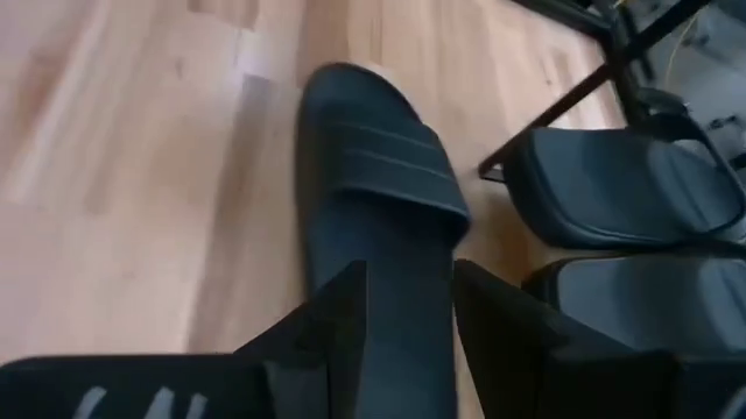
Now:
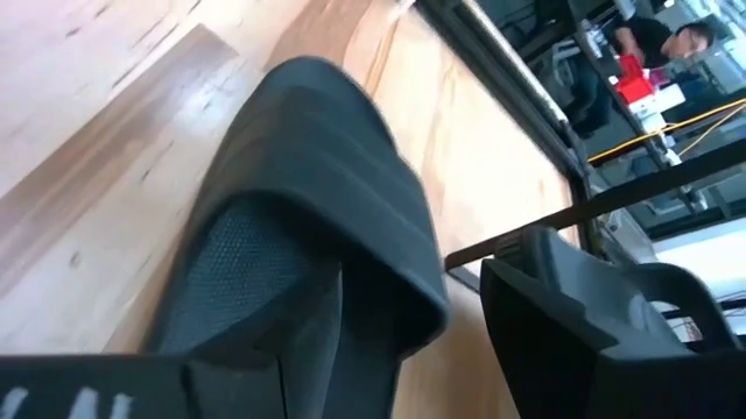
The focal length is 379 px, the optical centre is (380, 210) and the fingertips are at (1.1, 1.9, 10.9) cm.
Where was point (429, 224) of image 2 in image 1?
[444, 162]
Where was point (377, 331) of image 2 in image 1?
[430, 235]
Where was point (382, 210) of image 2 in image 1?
[413, 171]
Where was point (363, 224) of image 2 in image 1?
[397, 186]
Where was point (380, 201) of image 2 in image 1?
[411, 166]
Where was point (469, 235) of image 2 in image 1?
[494, 140]
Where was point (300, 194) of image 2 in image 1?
[356, 186]
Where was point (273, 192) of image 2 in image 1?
[339, 189]
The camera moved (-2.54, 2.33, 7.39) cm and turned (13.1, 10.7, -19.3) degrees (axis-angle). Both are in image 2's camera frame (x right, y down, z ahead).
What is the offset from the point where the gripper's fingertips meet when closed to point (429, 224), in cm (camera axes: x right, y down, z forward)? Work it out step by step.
Same point in image 1: (444, 162)
Lens distortion: small
Corrected for the turn = (444, 162) rotated by (-13.1, -10.7, 19.3) degrees = (371, 260)
Shift in x = 371 - 429 = -58 px
Pixels from centre = 371 - 380 = -9 px
Depth = (focal length × move right - pixels from centre × move ahead) / shift = (379 × (-2.54) - (-9) × 7.39) / (-58) = (-962.66 - (-66.51)) / (-58) = -896.15 / (-58) = 15.5 cm
Right of the camera = (x - centre x) × depth / focal length = (429 - 380) × 15.5 / 379 = 2.0 cm
Down from the camera = (y - centre y) × depth / focal length = (224 - 210) × 15.5 / 379 = 0.6 cm
Offset = (right, down, depth) - fingertips = (2.0, 0.6, 15.5) - (1.1, 1.9, 10.9) = (0.9, -1.3, 4.6) cm
Would the fingertips close on that exact spot? no
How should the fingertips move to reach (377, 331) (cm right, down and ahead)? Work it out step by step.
Same point in image 1: (430, 235)
Lens distortion: small
Corrected for the turn = (430, 235) rotated by (-13.1, -10.7, 19.3) degrees = (334, 327)
Shift in x = 334 - 377 = -43 px
Pixels from centre = 334 - 380 = -46 px
Depth = (focal length × move right - pixels from centre × move ahead) / shift = (379 × (-2.54) - (-46) × 7.39) / (-43) = (-962.66 - (-339.94)) / (-43) = -622.72 / (-43) = 14.5 cm
Right of the camera = (x - centre x) × depth / focal length = (377 - 380) × 14.5 / 379 = -0.1 cm
Down from the camera = (y - centre y) × depth / focal length = (331 - 210) × 14.5 / 379 = 4.6 cm
Offset = (right, down, depth) - fingertips = (-0.1, 4.6, 14.5) - (1.1, 1.9, 10.9) = (-1.2, 2.7, 3.6) cm
Would the fingertips close on that exact spot? no
